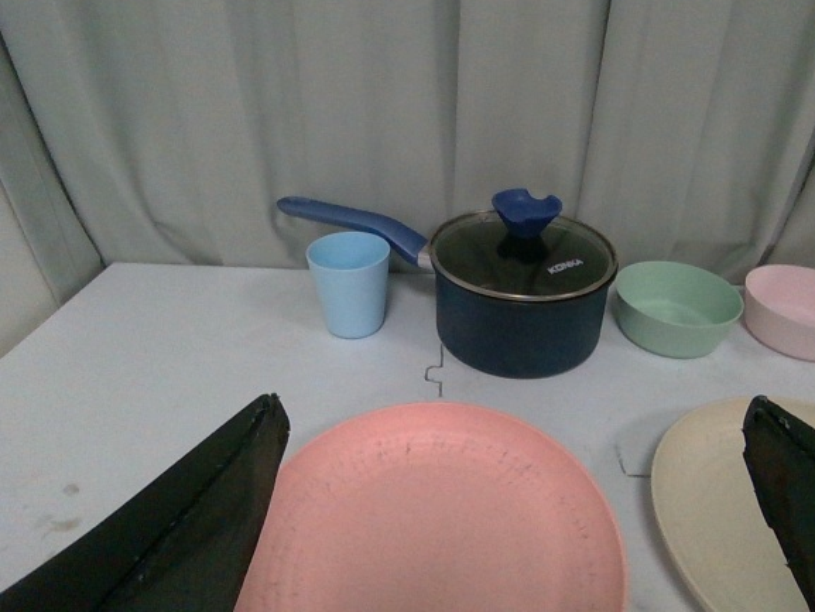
- From the camera's view, if a tape measure were pulled out from the gripper to reach the light blue cup, which way would it extend, right or left? Return JSON.
- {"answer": "left"}
- Would you need to subtract from the beige plate @ (685, 478)'s x-coordinate to reach the centre's x? Return JSON.
- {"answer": "yes"}
